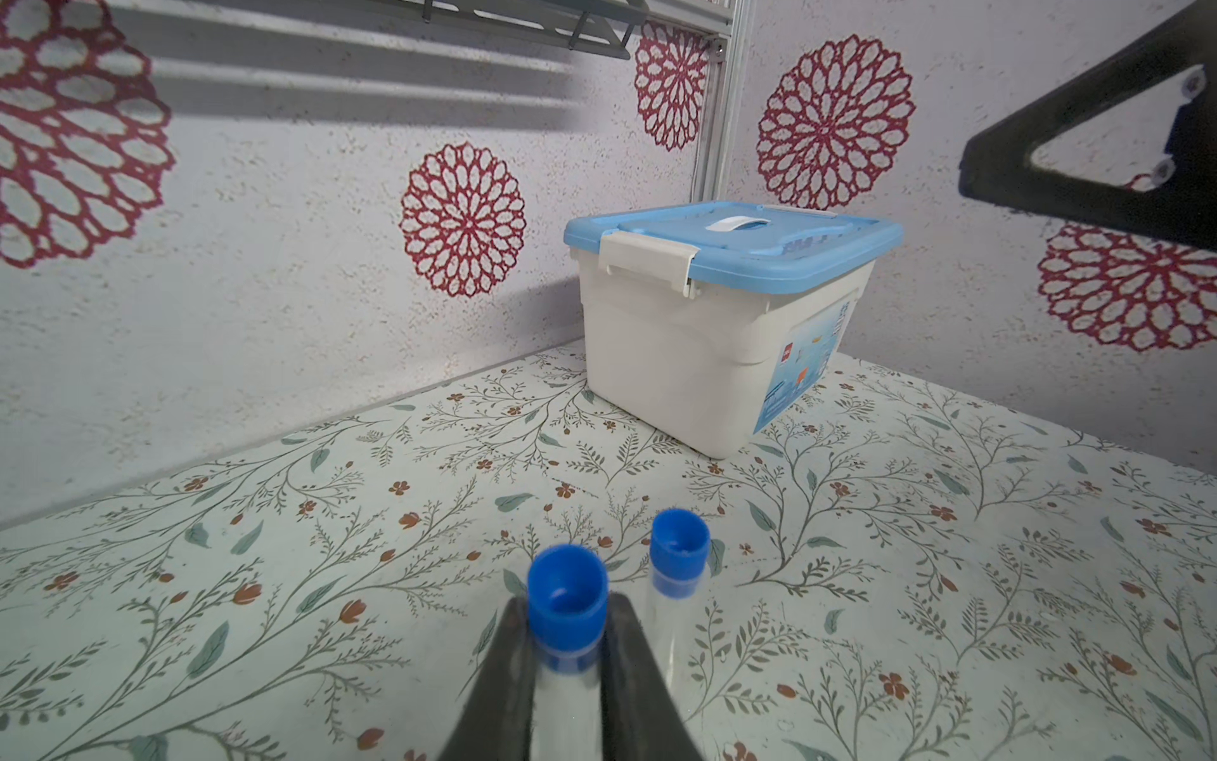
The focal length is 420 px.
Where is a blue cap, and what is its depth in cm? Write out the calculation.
Position in the image: (678, 529)
Opposite edges: (650, 550), (707, 555)
Span in pixels = sqrt((707 - 650)^2 + (555 - 550)^2) = 57 px
Real span ≈ 1.5 cm
Depth = focal length * real span / span in pixels = 420 * 1.5 / 57 = 11.1 cm
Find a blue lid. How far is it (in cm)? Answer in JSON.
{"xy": [568, 577], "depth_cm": 8.4}
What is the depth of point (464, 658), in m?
0.247
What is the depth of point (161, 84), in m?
0.331
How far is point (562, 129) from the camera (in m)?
0.569
